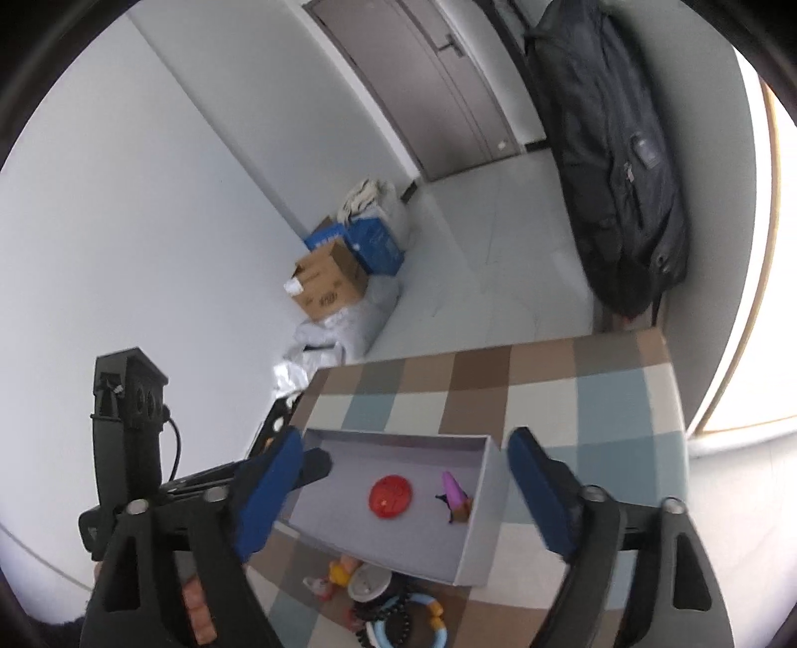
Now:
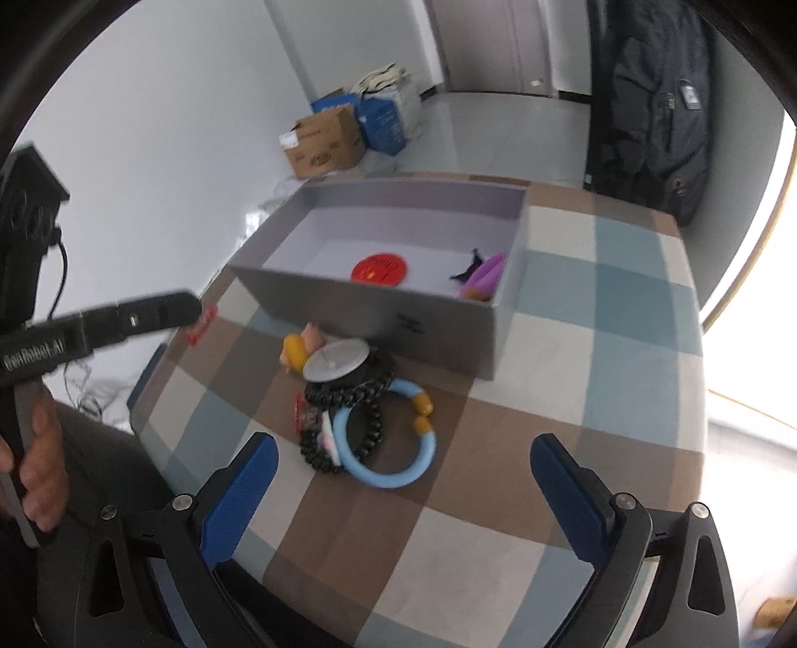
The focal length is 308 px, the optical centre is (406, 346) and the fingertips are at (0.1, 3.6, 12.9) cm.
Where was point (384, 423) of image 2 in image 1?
[411, 622]
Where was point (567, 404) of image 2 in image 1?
[545, 594]
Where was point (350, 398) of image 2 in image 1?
[382, 615]
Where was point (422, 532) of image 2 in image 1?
out of view
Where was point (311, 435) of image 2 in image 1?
[363, 631]
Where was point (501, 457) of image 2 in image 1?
[494, 638]
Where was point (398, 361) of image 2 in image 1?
[414, 577]
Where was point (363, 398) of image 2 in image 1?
[392, 610]
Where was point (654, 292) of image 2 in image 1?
[637, 454]
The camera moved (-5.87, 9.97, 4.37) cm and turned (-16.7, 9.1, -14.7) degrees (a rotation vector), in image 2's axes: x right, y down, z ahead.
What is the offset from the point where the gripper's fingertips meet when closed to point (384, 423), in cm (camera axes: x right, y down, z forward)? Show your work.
Match in image 1: (411, 622)
Lens distortion: too large to triangulate
Depth by eye ≈ 16.6 cm
Right of the camera = (x - centre x) * depth / focal length = (384 - 406) * 16.6 / 308 = -1.2 cm
Down from the camera = (y - centre y) * depth / focal length = (423 - 346) * 16.6 / 308 = 4.2 cm
From the fingertips = (right, down, depth) - fingertips = (-1.2, 4.2, 16.6) - (0.1, 3.6, 12.9) = (-1.3, 0.6, 3.7) cm
Between the fingers? no
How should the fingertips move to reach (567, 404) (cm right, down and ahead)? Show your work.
Match in image 1: (545, 594)
Lens distortion: noticeable, but triangulation still works here
With the camera's turn undone = (545, 594) rotated by (16.7, -9.1, 14.7) degrees = (429, 481)
Parallax in x = 429 - 567 = -138 px
Pixels from centre = 429 - 406 = 23 px
Depth = (focal length * move right - pixels from centre * move ahead) / parallax = (308 * (-5.87) - 23 * 4.37) / (-138) = (-1807.96 - 100.51) / (-138) = -1908.47 / (-138) = 13.8 cm
Right of the camera ≈ 8.1 cm
Down from the camera ≈ 2.9 cm
From the fingertips = (right, down, depth) - fingertips = (8.1, 2.9, 13.8) - (0.1, 3.6, 12.9) = (8.0, -0.7, 0.9) cm
Between the fingers? no
